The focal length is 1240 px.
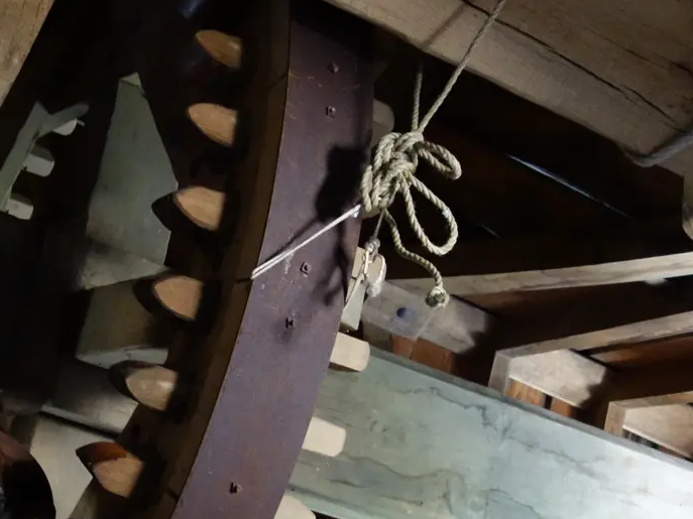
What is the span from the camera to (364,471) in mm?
2135

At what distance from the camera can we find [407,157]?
1.55 metres

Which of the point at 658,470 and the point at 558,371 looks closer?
the point at 658,470

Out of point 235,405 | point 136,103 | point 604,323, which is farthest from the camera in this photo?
point 604,323

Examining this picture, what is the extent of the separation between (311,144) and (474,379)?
1.45m

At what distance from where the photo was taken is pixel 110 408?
72.4 inches

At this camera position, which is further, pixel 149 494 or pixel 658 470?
pixel 658 470

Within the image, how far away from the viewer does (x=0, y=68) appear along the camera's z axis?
1294 millimetres

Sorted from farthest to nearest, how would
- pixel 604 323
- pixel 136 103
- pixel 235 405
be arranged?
pixel 604 323, pixel 136 103, pixel 235 405

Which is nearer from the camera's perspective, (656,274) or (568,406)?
(656,274)

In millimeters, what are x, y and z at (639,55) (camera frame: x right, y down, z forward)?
(327, -232, 1543)

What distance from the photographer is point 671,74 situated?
1.56 metres

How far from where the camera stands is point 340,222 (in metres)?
1.55

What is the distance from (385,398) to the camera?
2178mm

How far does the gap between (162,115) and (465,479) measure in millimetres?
895

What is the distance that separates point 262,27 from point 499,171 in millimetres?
1185

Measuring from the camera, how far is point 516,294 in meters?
2.84

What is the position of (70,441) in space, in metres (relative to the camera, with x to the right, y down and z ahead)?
(-0.41, 0.27, 1.81)

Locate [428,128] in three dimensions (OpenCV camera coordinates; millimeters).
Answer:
(166, -280, 2785)

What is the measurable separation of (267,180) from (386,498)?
817 millimetres

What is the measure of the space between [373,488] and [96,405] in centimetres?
55

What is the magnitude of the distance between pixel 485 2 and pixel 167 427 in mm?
626

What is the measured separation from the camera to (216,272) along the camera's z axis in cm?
157
